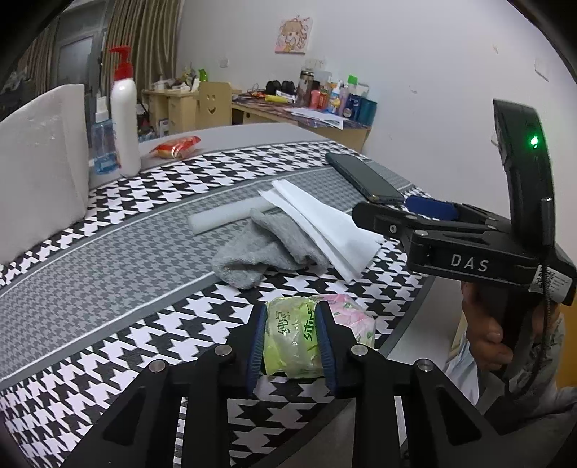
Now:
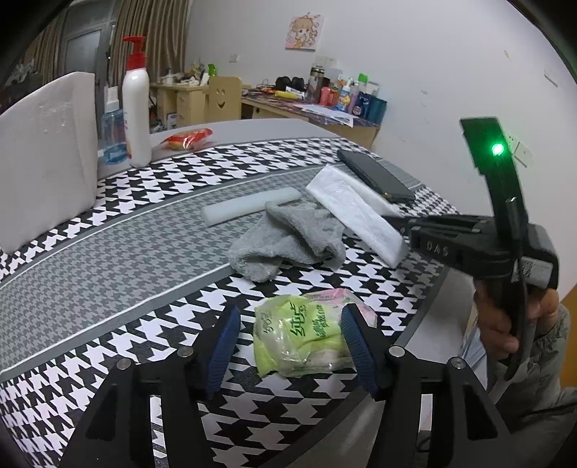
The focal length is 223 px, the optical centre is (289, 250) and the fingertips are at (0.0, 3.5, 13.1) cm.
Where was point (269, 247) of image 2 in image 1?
[251, 254]
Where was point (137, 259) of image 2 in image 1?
[126, 268]
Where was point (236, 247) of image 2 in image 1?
[220, 255]
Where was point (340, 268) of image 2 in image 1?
[325, 273]
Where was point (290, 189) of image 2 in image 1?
[274, 196]
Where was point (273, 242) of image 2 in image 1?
[257, 249]
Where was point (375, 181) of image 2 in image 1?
[362, 184]
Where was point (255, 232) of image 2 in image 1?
[240, 240]
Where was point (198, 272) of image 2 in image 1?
[184, 281]
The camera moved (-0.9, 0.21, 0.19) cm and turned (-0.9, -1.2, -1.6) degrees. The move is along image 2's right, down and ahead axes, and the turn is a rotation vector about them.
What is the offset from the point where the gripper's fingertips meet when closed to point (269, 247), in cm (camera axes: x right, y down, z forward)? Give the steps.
Same point in image 1: (251, 254)
Lens distortion: small
Corrected for the turn = (251, 254) rotated by (0.9, 1.2, 1.6) degrees = (256, 249)
Disparity in x = 256 - 269 = -13 px
Pixels from centre = 256 - 289 = -33 px
Depth = (focal length * move right - pixels from centre * move ahead) / disparity = (223 * (-0.9) - (-33) * 0.19) / (-13) = (-200.7 - (-6.27)) / (-13) = -194.43 / (-13) = 15.0 cm
Right of the camera = (x - centre x) * depth / focal length = (269 - 289) * 15.0 / 223 = -1.3 cm
Down from the camera = (y - centre y) * depth / focal length = (247 - 250) * 15.0 / 223 = -0.2 cm
From the fingertips = (right, down, depth) - fingertips = (-1.3, -0.2, 15.0) - (0.0, 3.5, 13.1) = (-1.3, -3.7, 1.9) cm
Between the fingers? no
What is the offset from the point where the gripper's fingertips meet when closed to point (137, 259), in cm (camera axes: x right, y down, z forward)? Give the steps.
Same point in image 1: (126, 268)
Lens distortion: too large to triangulate
Depth by eye ≈ 15.0 cm
Right of the camera ≈ -12.4 cm
Down from the camera ≈ 0.7 cm
From the fingertips = (right, down, depth) - fingertips = (-12.4, 0.7, 15.0) - (0.0, 3.5, 13.1) = (-12.4, -2.8, 1.9) cm
Between the fingers? no
